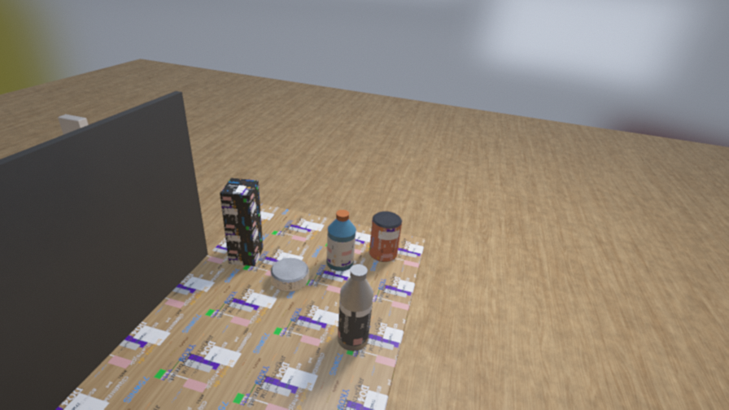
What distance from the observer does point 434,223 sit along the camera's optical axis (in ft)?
9.169

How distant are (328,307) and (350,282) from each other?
0.181 m

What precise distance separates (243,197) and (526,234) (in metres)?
2.342

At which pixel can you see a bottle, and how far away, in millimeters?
[355,310], 725 millimeters

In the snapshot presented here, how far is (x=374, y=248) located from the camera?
1.005 metres

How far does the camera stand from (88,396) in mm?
666

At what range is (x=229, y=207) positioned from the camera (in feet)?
2.903

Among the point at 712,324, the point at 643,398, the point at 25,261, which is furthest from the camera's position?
the point at 712,324

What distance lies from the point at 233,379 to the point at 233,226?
332 mm

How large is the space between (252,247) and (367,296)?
0.347 meters

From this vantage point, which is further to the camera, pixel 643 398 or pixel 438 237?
pixel 438 237

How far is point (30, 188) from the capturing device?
753mm

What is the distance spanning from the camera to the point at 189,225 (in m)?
1.258

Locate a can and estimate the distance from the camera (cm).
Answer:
(385, 236), 97.4 cm

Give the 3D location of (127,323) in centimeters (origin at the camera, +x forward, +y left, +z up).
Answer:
(107.6, 62.9, -31.4)

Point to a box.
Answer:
(242,221)

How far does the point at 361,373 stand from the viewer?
2.432 feet

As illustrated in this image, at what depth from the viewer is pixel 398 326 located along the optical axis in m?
0.843

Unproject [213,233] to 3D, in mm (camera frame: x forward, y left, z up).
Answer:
(2506, 933, -179)

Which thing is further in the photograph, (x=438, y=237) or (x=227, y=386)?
(x=438, y=237)
